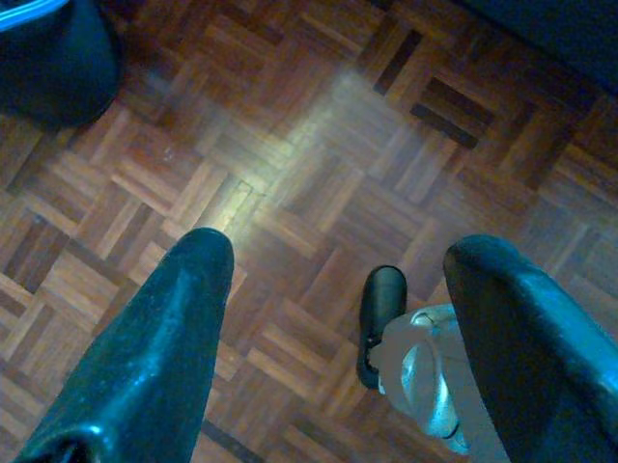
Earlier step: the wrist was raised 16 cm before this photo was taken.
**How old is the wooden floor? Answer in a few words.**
Can't tell from the photo.

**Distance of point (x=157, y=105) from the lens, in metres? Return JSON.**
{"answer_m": 0.683}

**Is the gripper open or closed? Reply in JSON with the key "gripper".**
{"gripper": "open"}

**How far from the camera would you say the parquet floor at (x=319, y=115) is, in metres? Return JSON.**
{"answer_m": 0.667}

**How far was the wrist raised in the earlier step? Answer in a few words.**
16 cm

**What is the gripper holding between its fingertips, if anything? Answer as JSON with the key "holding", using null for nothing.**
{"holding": null}

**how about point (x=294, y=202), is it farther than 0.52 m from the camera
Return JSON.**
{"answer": true}

